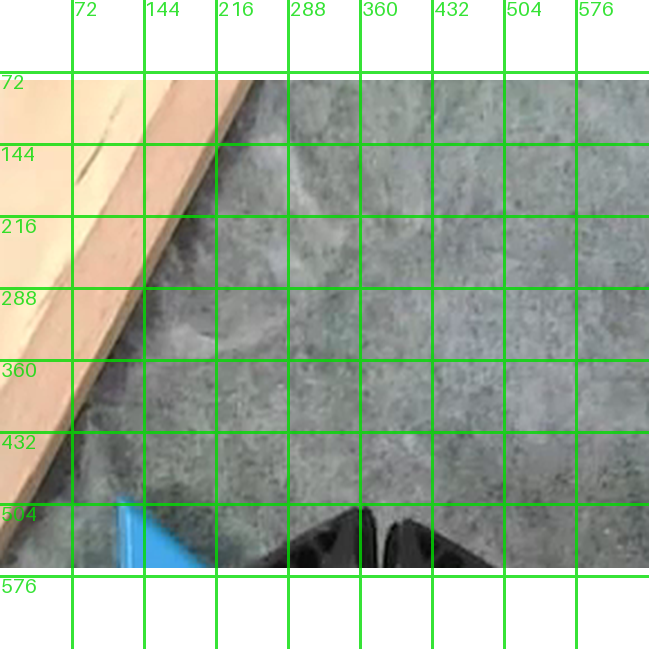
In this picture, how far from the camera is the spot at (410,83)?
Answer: 7 inches
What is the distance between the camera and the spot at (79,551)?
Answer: 6 inches
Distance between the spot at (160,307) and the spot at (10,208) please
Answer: 1 inch
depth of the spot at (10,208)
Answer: 7 inches
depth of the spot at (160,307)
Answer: 7 inches
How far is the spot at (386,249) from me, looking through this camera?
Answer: 7 inches
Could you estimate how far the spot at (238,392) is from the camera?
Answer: 7 inches
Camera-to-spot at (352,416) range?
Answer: 7 inches
